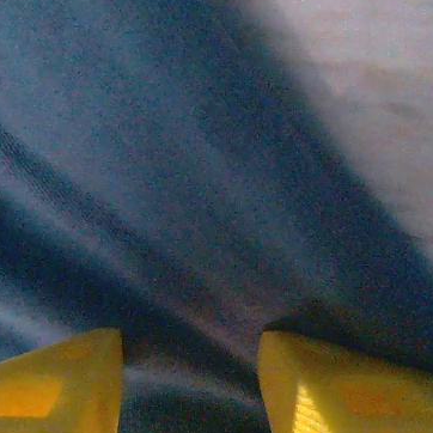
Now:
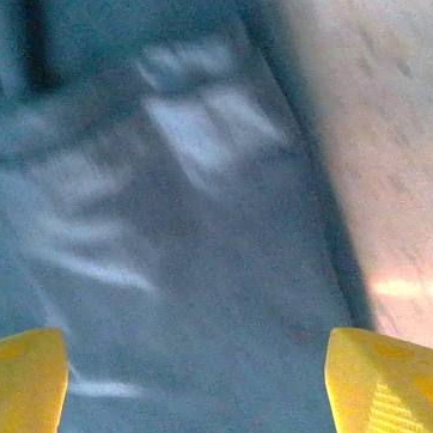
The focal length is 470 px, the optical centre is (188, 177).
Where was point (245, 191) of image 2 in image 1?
hidden
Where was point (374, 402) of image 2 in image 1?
on the gripper
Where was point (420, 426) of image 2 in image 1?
on the gripper
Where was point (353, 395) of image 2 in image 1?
on the gripper
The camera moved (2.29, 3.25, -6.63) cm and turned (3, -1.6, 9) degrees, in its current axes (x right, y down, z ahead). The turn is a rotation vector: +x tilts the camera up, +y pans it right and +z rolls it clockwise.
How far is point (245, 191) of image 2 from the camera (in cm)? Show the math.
In image 1: hidden, so can't triangulate
Depth by eye: about 13.9 cm
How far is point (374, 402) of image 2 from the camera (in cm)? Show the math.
In image 1: it moves with the camera, so can't triangulate
Depth by eye: about 7.0 cm
